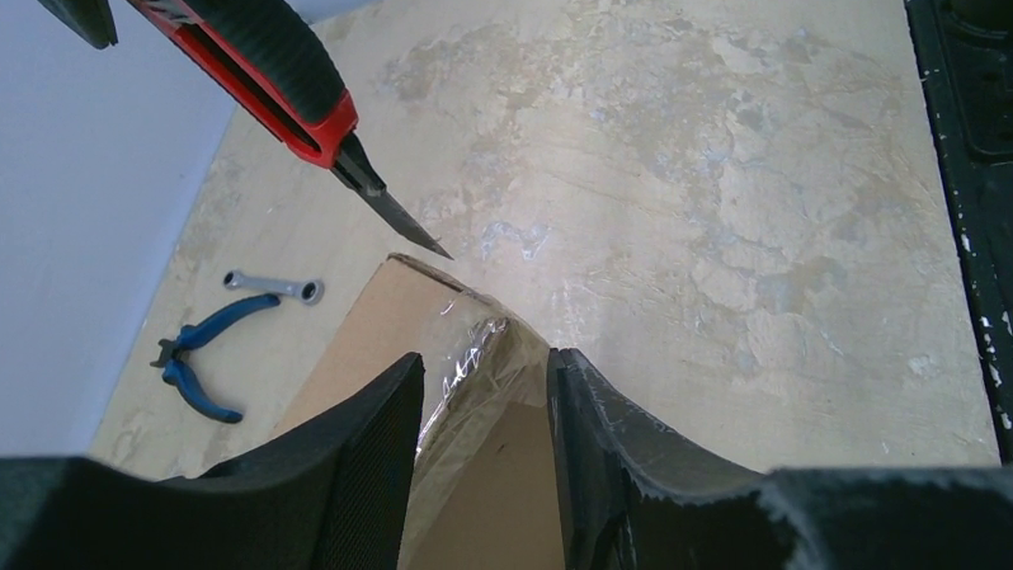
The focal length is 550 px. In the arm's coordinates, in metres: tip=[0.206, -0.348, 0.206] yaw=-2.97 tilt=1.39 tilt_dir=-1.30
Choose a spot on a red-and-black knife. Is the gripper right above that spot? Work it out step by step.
Red-and-black knife: at (210, 1)
Spot straight below the gripper: (668, 471)
Error right in the image ≈ -0.016 m
Error up in the image ≈ 0.048 m
Image right, in the arm's axes = (cos(yaw), sin(yaw)) = (cos(-2.97), sin(-2.97)) = (-0.985, -0.171)
Image up, in the arm's axes = (-sin(yaw), cos(yaw)) = (0.171, -0.985)
Move = error right × image right + error up × image up = -0.016 × (-0.985, -0.171) + 0.048 × (0.171, -0.985) = (0.024, -0.045) m
Target = tip + move = (0.206, -0.348) + (0.024, -0.045) = (0.230, -0.393) m
Distance to move = √(0.024² + (-0.045)²) = 0.051 m
Lined up (within 0.02 m)? 0.051 ≥ 0.02, so no
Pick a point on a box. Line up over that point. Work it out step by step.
Box: at (493, 353)
Spot straight below the gripper: (668, 471)
Error right in the image ≈ -0.005 m
Error up in the image ≈ 0.006 m
Image right, in the arm's axes = (cos(yaw), sin(yaw)) = (cos(-2.97), sin(-2.97)) = (-0.985, -0.171)
Image up, in the arm's axes = (-sin(yaw), cos(yaw)) = (0.171, -0.985)
Move = error right × image right + error up × image up = -0.005 × (-0.985, -0.171) + 0.006 × (0.171, -0.985) = (0.006, -0.005) m
Target = tip + move = (0.206, -0.348) + (0.006, -0.005) = (0.212, -0.353) m
Distance to move = √(0.006² + (-0.005)²) = 0.008 m
Lined up to begin with (within 0.02 m)? 0.008 < 0.02, so yes
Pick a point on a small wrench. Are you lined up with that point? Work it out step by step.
Small wrench: at (306, 291)
Spot straight below the gripper: (668, 471)
Error right in the image ≈ -0.292 m
Error up in the image ≈ 0.171 m
Image right, in the arm's axes = (cos(yaw), sin(yaw)) = (cos(-2.97), sin(-2.97)) = (-0.985, -0.171)
Image up, in the arm's axes = (-sin(yaw), cos(yaw)) = (0.171, -0.985)
Move = error right × image right + error up × image up = -0.292 × (-0.985, -0.171) + 0.171 × (0.171, -0.985) = (0.317, -0.119) m
Target = tip + move = (0.206, -0.348) + (0.317, -0.119) = (0.523, -0.467) m
Distance to move = √(0.317² + (-0.119)²) = 0.339 m
Lined up (within 0.02 m)? 0.339 ≥ 0.02, so no
